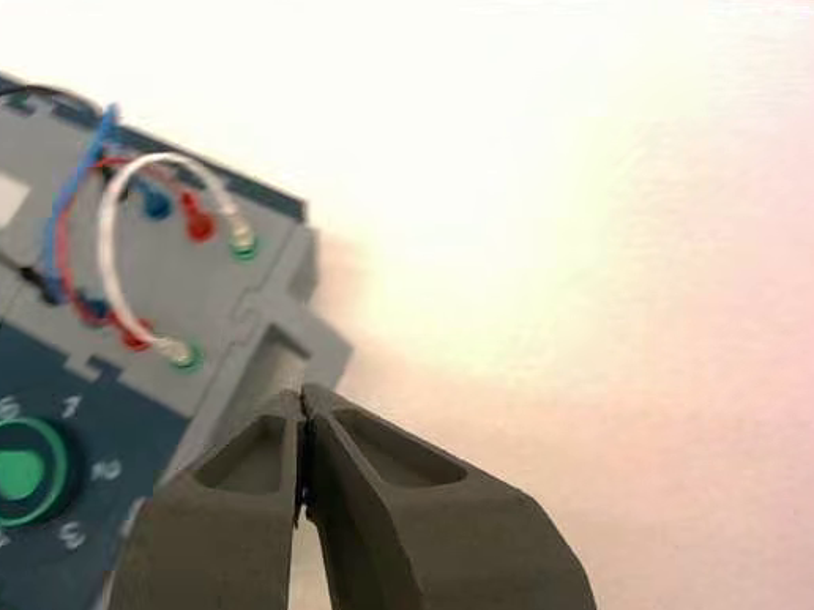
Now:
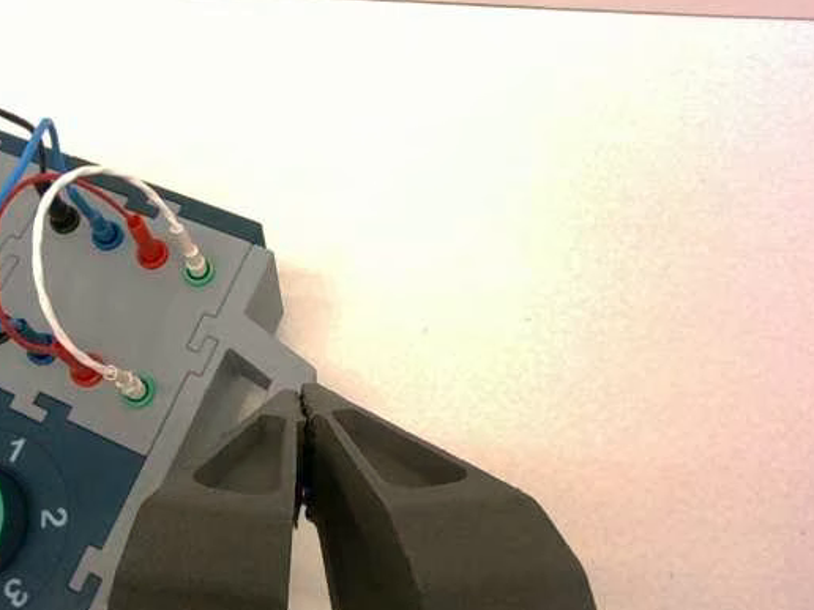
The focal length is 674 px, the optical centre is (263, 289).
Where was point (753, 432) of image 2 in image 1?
[760, 418]
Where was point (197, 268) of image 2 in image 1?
[244, 244]
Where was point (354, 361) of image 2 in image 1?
[383, 331]
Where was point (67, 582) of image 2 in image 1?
[117, 529]
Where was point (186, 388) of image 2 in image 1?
[230, 357]
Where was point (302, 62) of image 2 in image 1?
[345, 27]
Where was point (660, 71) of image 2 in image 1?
[706, 53]
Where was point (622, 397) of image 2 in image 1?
[637, 379]
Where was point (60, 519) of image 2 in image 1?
[112, 472]
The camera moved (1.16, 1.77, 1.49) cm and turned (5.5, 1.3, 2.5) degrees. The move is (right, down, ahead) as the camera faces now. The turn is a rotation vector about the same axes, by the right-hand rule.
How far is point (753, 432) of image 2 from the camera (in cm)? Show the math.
In image 1: (760, 418)
Lens distortion: small
With the camera's turn undone = (760, 418) rotated by (-5.5, -1.3, -2.5) degrees = (754, 462)
Parallax in y = 462 - 432 = 30 px
Pixels from centre = 462 - 289 = 173 px
Depth = (focal length * move down - pixels from centre * move ahead) / parallax = (674 * 1.77 - 173 * 1.49) / 30 = (1192.98 - 257.77) / 30 = 935.21 / 30 = 31.2 cm
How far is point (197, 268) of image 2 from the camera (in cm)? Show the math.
In image 1: (244, 244)
Lens distortion: small
With the camera's turn undone = (244, 244) rotated by (-5.5, -1.3, -2.5) degrees = (228, 310)
Parallax in y = 310 - 268 = 42 px
Pixels from centre = 310 - 289 = 21 px
Depth = (focal length * move down - pixels from centre * move ahead) / parallax = (674 * 1.77 - 21 * 1.49) / 42 = (1192.98 - 31.29) / 42 = 1161.69 / 42 = 27.7 cm
